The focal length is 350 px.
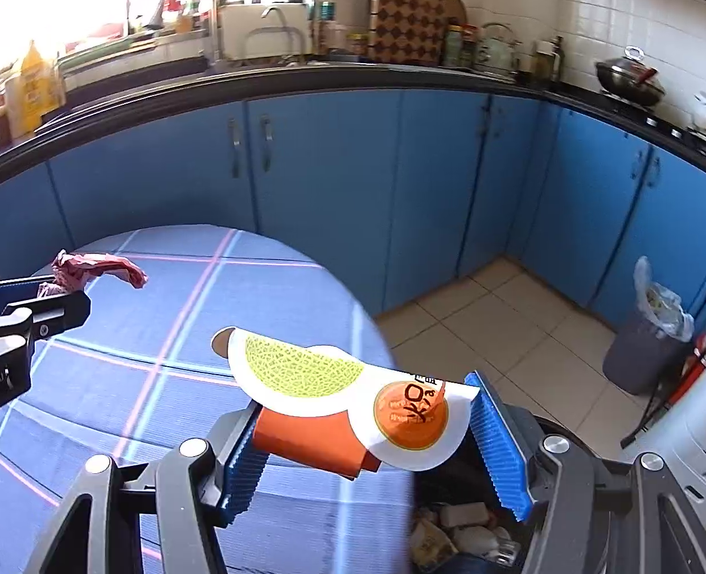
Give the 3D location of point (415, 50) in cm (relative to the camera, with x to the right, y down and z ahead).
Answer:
(22.0, -88.1, 107.1)

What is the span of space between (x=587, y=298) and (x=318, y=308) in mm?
1283

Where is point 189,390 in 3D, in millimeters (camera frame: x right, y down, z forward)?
(-132, 83, 252)

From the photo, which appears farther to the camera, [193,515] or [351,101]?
[351,101]

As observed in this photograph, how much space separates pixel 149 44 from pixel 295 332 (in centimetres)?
88.6

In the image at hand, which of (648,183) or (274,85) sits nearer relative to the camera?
(274,85)

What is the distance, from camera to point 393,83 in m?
0.70

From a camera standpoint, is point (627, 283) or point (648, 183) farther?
point (627, 283)

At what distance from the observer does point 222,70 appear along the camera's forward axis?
0.78 m

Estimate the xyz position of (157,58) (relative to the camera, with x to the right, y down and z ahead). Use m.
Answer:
(-0.602, -0.681, 0.766)

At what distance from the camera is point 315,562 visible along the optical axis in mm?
158

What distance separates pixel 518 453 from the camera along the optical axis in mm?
67

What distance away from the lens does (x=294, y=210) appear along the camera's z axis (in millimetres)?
745

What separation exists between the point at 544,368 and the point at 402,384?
3.722 ft

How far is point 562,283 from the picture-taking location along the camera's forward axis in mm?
1263

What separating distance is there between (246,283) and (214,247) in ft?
0.30

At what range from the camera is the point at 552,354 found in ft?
3.48

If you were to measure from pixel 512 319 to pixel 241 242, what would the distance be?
107.9 centimetres

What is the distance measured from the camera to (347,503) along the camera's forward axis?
0.623 feet

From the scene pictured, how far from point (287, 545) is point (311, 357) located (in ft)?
0.51

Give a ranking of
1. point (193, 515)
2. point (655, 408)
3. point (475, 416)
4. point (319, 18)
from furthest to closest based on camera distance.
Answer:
1. point (319, 18)
2. point (655, 408)
3. point (475, 416)
4. point (193, 515)

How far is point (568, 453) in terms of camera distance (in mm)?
62

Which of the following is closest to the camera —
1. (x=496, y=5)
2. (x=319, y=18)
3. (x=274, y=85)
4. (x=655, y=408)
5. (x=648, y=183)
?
(x=274, y=85)
